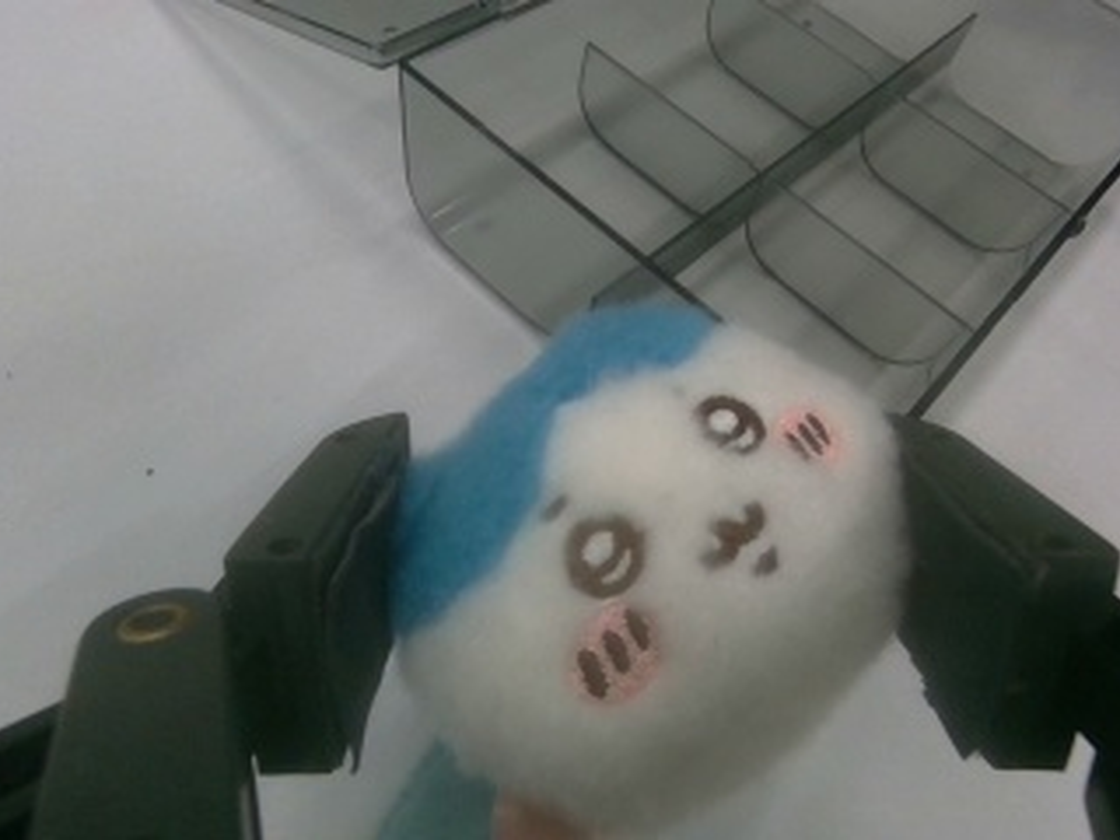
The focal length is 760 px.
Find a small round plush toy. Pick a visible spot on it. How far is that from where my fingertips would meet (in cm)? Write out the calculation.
Where the fingertips would meet: at (625, 470), depth ~ 11.4 cm
Small round plush toy: at (656, 561), depth ~ 7.0 cm
Ahead = object depth - fingertip depth = 7.0 - 11.4 = -4.4 cm
Right of the fingertips ~ -0.1 cm
Down from the fingertips ~ 0.6 cm
Straight-line distance = sqrt(ahead**2 + right**2 + down**2) = sqrt((-4.4)**2 + (-0.1)**2 + 0.6**2) = 4.4 cm
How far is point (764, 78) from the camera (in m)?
0.24
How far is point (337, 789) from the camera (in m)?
0.13
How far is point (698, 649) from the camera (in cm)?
6.9
